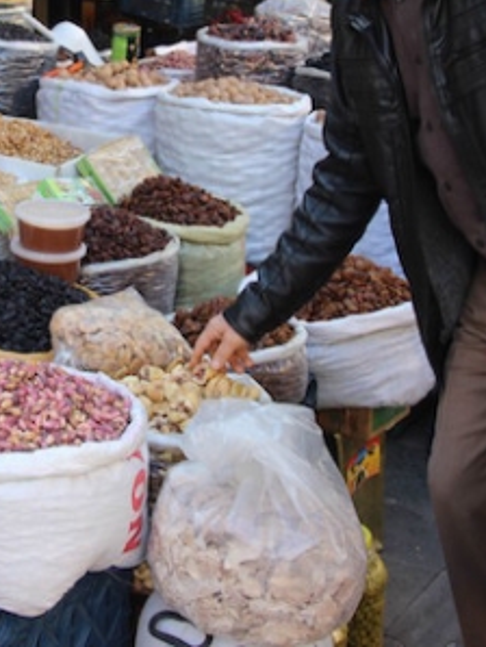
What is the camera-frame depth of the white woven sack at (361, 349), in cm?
343.6
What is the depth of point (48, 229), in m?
3.453
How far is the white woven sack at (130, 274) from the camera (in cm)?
364.0
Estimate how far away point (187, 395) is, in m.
2.838
